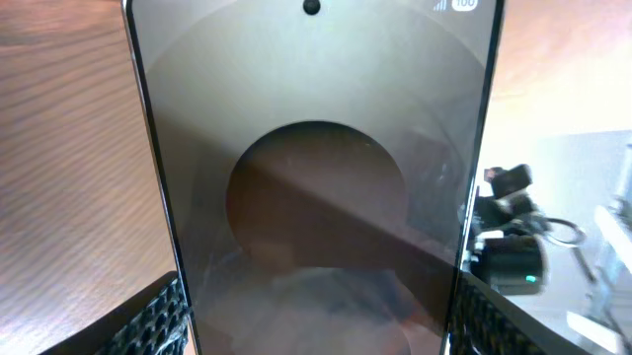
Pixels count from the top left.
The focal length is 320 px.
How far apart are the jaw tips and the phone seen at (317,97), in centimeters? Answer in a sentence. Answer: From the end effector fingertips to the phone seen at (317,97) it is 5.7 cm.
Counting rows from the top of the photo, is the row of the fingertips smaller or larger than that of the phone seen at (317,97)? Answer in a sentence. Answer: The row number is larger for the fingertips.
